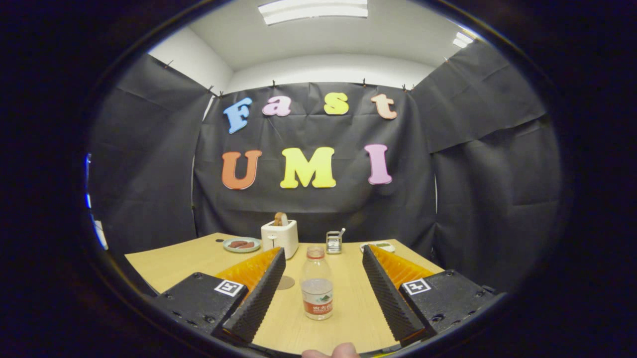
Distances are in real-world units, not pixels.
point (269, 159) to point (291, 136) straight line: 23.6 centimeters.
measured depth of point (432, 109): 89.8 centimeters.
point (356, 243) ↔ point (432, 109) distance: 120.3 centimeters.
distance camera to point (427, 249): 89.7 centimeters.
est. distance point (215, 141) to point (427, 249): 188.5 centimeters.
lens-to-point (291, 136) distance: 107.9 centimeters.
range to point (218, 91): 124.0 centimeters.
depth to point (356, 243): 78.1 centimeters.
